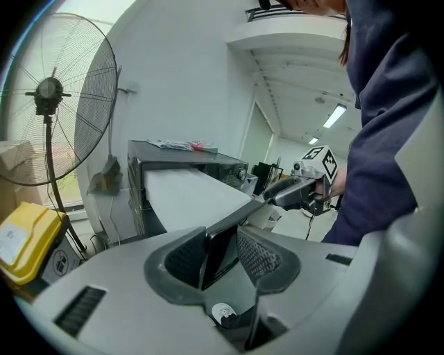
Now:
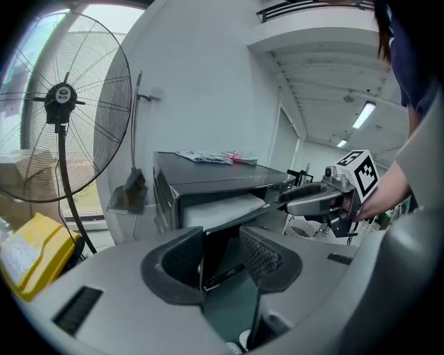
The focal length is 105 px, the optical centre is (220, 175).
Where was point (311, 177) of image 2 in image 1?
[281, 169]
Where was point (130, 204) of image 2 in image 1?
[108, 187]
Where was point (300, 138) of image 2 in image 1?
[274, 134]
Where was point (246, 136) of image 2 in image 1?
[217, 128]
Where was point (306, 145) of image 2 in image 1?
[280, 141]
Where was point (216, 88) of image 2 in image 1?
[190, 83]
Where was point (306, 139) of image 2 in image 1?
[280, 135]
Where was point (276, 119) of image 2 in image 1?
[249, 114]
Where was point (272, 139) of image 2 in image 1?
[244, 132]
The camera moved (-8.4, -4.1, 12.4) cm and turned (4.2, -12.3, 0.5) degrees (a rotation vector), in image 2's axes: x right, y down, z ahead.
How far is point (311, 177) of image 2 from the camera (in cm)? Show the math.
In image 1: (281, 169)
Lens distortion: too large to triangulate
Depth ≈ 297.8 cm
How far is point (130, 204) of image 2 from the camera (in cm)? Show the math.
In image 1: (108, 187)
Lens distortion: too large to triangulate
Depth ≈ 47.1 cm
